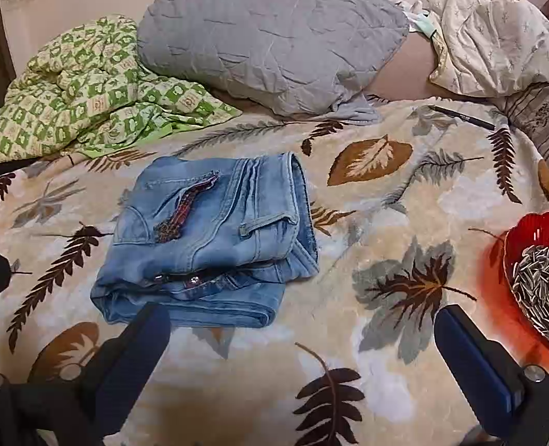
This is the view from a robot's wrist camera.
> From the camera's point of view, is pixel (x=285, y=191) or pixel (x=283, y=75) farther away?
Pixel (x=283, y=75).
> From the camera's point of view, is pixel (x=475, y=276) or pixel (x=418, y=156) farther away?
Pixel (x=418, y=156).
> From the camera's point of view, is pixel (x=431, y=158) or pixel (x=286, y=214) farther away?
Pixel (x=431, y=158).
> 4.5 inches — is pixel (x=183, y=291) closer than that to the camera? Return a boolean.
False
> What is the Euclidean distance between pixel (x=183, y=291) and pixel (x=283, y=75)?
16.6 inches.
